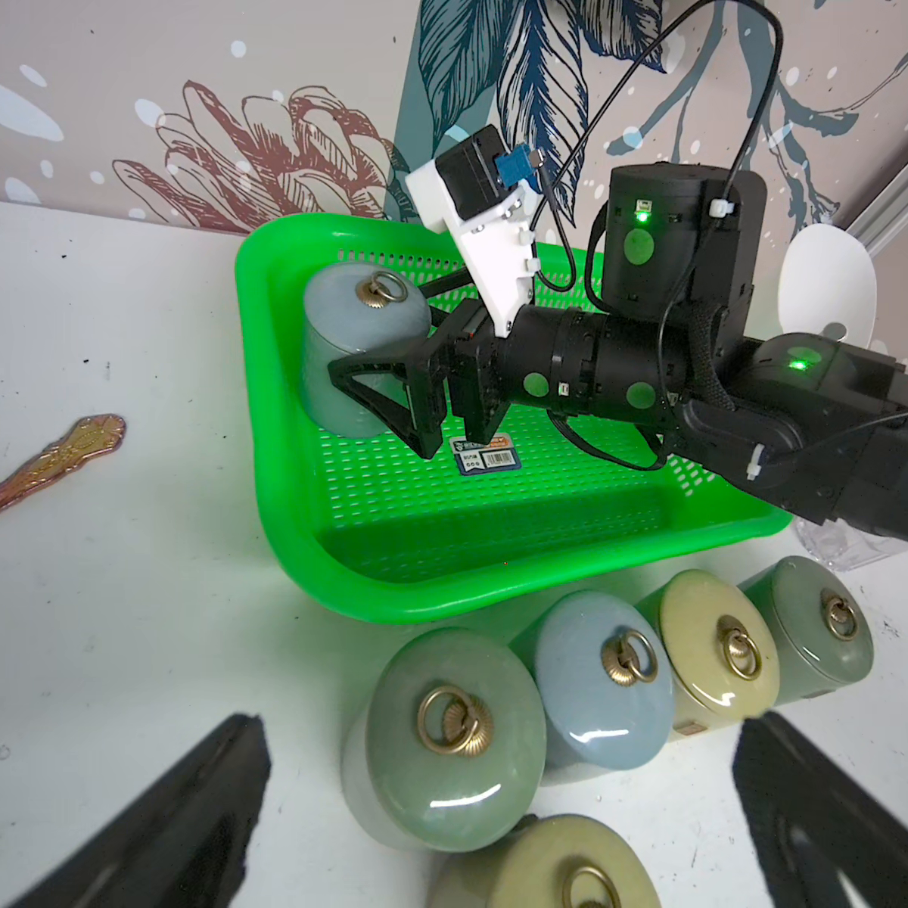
[request] Point to a bright green perforated plastic basket, then give the depth in cm.
[reply] (456,604), 23.2 centimeters
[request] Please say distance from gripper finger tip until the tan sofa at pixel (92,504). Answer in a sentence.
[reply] No tan sofa in view, so I can't say.
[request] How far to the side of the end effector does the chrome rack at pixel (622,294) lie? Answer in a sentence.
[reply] I can't answer that: there isn't a chrome rack in the photo.
